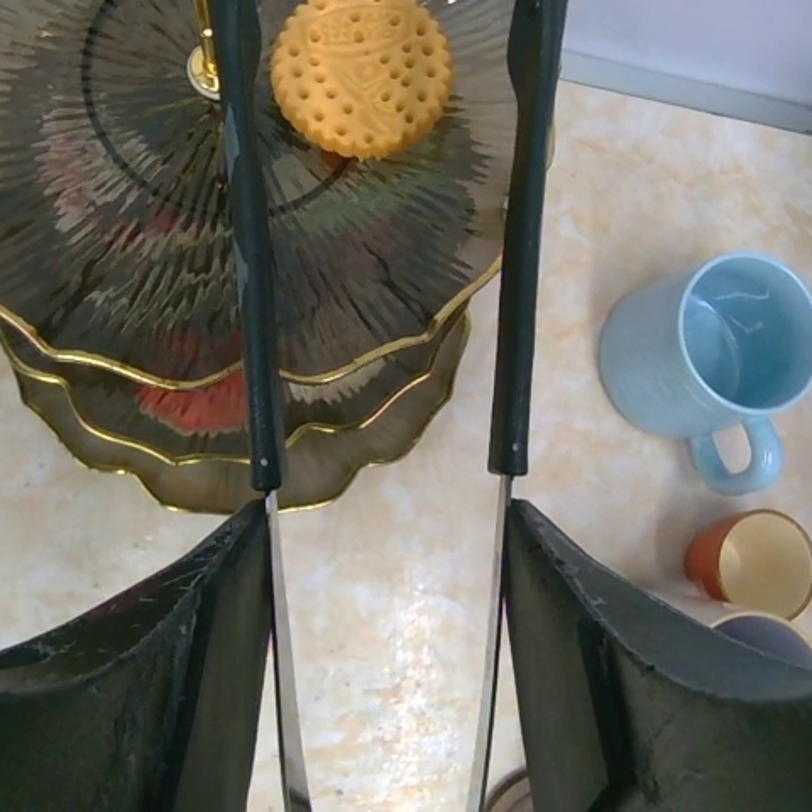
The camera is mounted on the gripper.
Prompt: Find the true width of the light-blue cup at (713, 339).
Response: The light-blue cup at (713, 339): about 10.4 cm.

